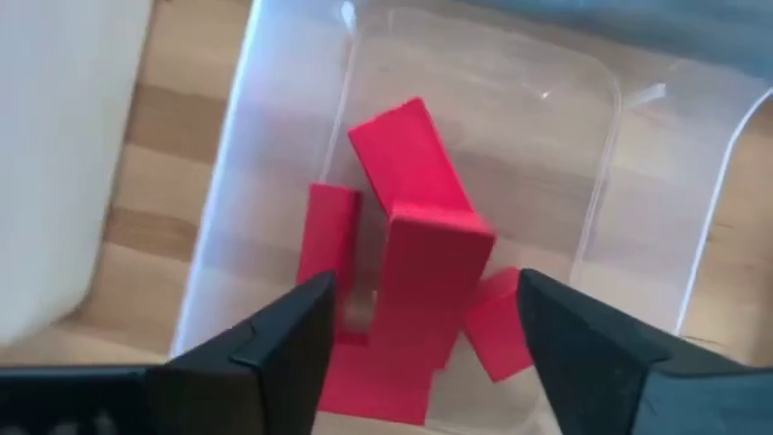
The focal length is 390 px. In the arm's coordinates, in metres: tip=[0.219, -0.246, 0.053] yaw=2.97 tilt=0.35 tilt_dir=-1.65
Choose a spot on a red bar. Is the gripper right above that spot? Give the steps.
Red bar: pixel (437, 261)
Going straight down, the gripper lands at: (430, 282)
Offset right in the picture ~ 0.002 m
Offset up in the picture ~ 0.006 m
Picture right, in the arm's axes = (cos(yaw), sin(yaw)) = (cos(2.97), sin(2.97)) = (-0.985, 0.171)
Picture up, in the arm's axes = (-sin(yaw), cos(yaw)) = (-0.171, -0.985)
Move = offset right * picture right + offset up * picture up = 0.002 * (-0.985, 0.171) + 0.006 * (-0.171, -0.985) = (-0.003, -0.006) m
New position = tip + move = (0.219, -0.246) + (-0.003, -0.006) = (0.216, -0.252) m
Length of the move = sqrt((-0.003)**2 + (-0.006)**2) = 0.007 m
Lined up (within 0.02 m)? 0.007 < 0.02, so yes
